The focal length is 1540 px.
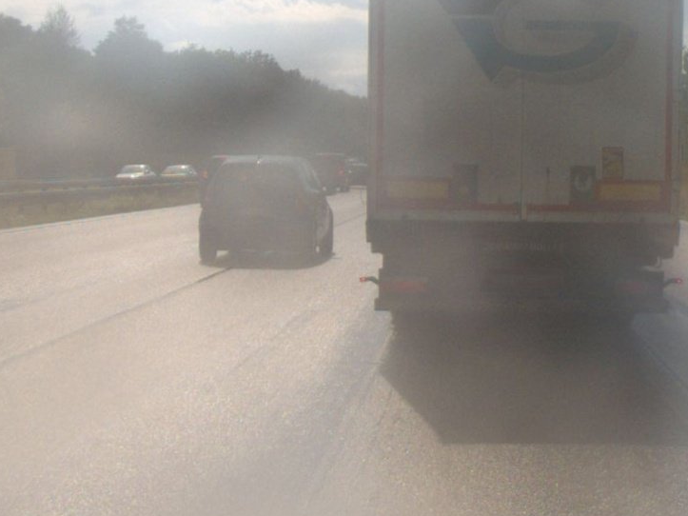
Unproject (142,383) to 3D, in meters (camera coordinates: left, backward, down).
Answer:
(1.37, -10.86, 0.81)

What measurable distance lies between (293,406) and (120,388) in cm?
166

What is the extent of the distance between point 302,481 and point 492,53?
17.8 ft

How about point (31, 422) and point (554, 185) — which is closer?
point (31, 422)

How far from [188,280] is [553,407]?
35.3 ft

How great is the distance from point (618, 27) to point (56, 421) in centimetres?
546

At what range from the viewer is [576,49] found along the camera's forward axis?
39.6ft

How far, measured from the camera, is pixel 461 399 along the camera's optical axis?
10.2 meters

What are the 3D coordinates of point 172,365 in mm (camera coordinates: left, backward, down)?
(1289, -11968, 771)

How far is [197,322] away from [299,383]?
431 cm

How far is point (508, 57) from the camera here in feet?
39.9

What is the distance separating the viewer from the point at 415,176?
12246mm

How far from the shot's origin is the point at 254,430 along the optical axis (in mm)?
8960

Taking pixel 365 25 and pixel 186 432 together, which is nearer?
pixel 186 432

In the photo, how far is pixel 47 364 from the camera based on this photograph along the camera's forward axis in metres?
11.8

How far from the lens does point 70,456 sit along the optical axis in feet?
27.2

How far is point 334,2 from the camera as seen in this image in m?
12.0

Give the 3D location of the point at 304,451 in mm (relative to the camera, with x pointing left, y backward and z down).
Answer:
(200, -8296, 976)

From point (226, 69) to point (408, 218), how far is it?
1.83 metres

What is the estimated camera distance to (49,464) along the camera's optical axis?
8.01 m

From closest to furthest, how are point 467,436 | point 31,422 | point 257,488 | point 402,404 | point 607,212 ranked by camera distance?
point 257,488
point 467,436
point 31,422
point 402,404
point 607,212

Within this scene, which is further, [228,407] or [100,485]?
[228,407]

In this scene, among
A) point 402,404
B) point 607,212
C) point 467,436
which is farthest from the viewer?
point 607,212
